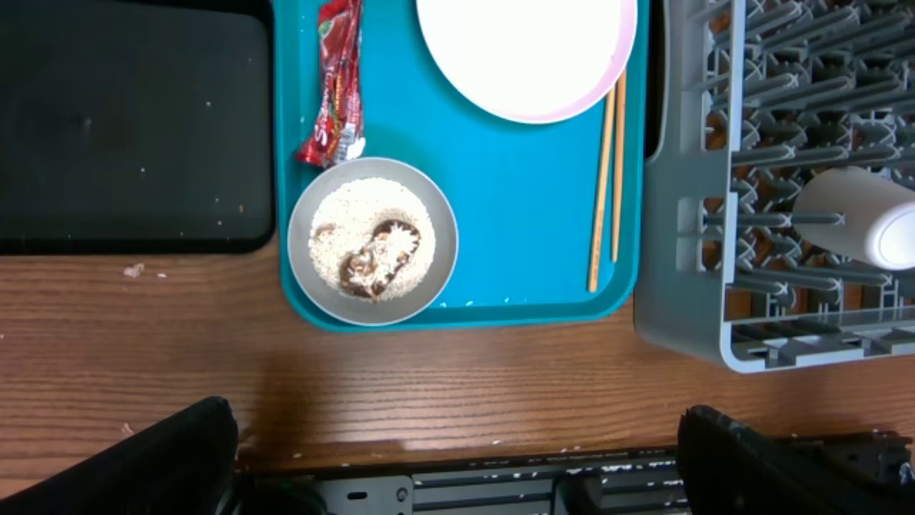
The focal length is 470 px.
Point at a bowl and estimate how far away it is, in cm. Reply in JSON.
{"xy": [358, 312], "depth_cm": 33.8}
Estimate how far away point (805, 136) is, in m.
0.421
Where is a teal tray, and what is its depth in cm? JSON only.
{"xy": [512, 170], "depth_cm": 39.6}
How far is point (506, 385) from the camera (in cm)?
41.3
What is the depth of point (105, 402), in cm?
34.2
